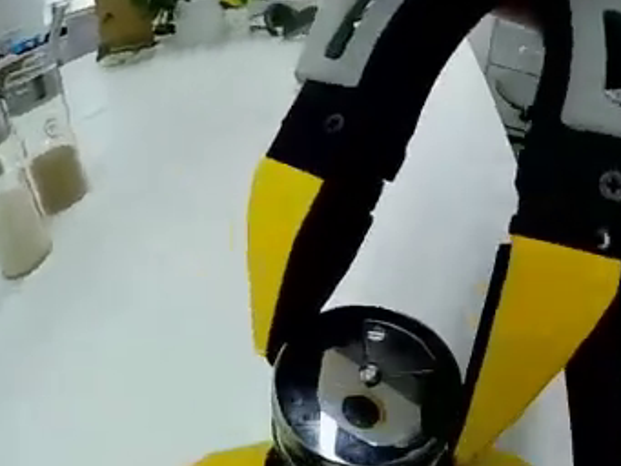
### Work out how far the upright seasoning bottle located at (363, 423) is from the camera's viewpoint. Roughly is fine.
7 cm

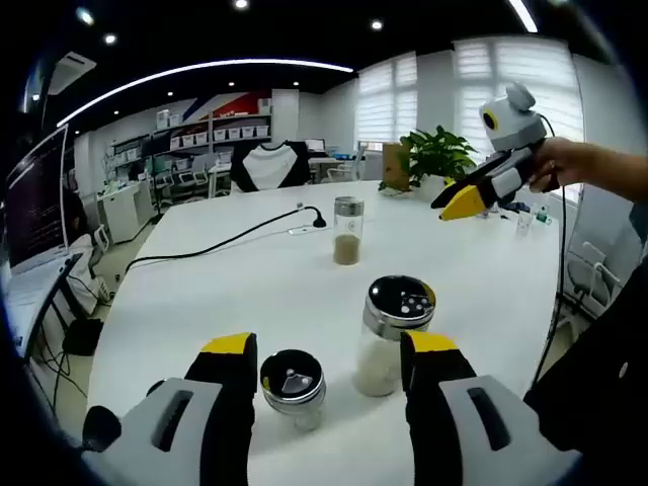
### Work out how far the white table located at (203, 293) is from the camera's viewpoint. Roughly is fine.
31 cm

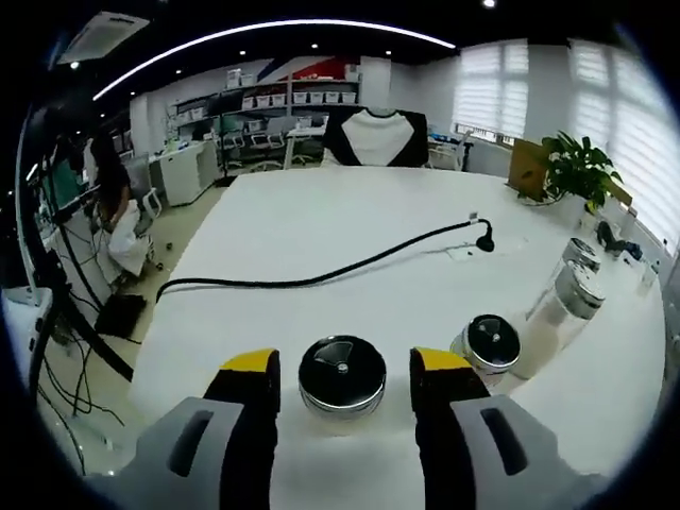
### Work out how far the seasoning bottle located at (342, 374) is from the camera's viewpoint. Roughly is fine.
9 cm

